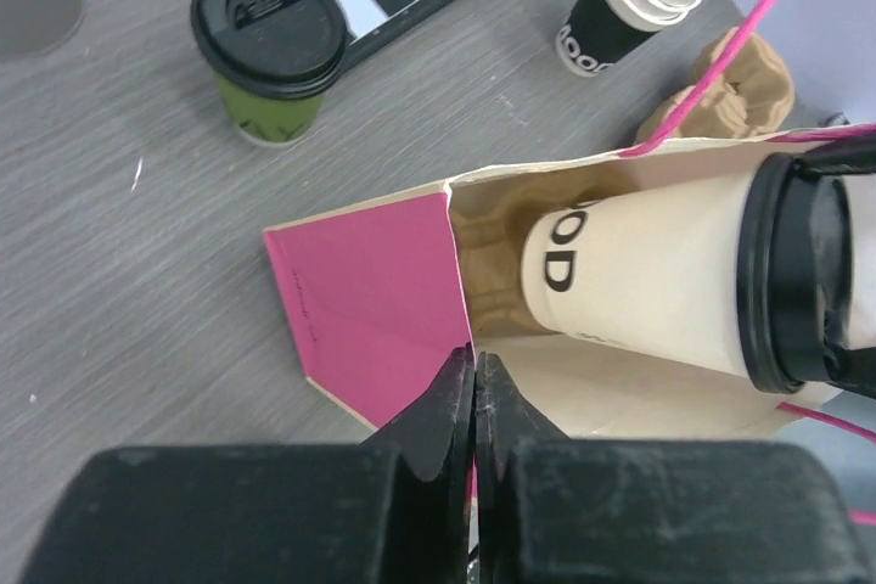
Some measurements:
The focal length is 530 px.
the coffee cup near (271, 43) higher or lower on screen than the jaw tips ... higher
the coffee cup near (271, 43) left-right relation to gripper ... left
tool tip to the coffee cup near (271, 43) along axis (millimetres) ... 225
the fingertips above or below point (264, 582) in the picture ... above
